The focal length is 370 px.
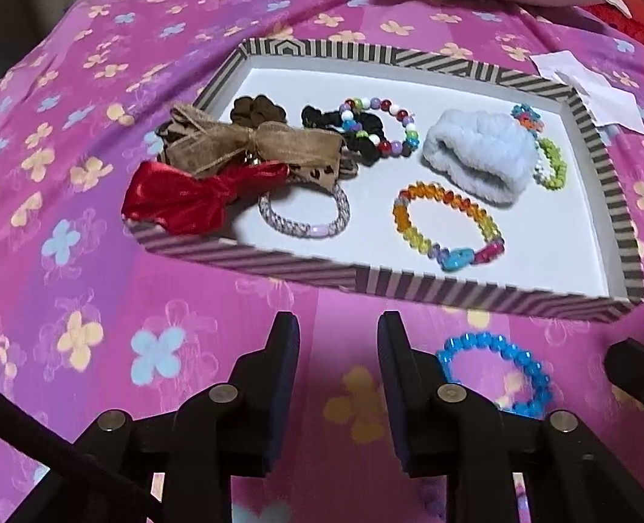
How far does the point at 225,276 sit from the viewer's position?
22.7 cm

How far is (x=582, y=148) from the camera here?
0.256m

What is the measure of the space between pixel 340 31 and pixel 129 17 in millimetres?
363

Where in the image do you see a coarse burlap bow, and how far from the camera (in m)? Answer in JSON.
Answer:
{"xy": [249, 144], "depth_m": 0.233}

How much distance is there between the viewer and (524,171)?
21.4 centimetres

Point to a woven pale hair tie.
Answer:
(304, 214)

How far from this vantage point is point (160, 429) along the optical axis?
0.074 m

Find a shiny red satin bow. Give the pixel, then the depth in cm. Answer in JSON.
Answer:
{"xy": [194, 196], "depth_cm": 20.9}

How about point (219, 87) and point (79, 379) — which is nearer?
point (79, 379)

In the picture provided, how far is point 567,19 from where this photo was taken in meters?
0.423

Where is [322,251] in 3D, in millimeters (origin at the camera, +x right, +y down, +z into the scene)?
(1, -6, 230)

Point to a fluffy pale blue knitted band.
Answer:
(480, 153)

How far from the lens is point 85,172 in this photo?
277 millimetres

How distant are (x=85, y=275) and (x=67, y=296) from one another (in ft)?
0.069

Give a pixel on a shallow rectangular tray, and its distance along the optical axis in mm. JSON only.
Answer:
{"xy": [462, 293], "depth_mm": 189}

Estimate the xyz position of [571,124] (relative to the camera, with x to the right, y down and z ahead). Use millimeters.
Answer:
(232, -123, 274)

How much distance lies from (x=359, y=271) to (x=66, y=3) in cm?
169.4

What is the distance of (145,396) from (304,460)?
9.6 centimetres

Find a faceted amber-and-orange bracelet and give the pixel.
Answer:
(446, 223)

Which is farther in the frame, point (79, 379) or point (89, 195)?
point (89, 195)

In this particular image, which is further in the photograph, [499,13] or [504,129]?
[499,13]

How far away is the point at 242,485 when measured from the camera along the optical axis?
0.166m

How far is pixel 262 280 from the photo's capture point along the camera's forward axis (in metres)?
0.225
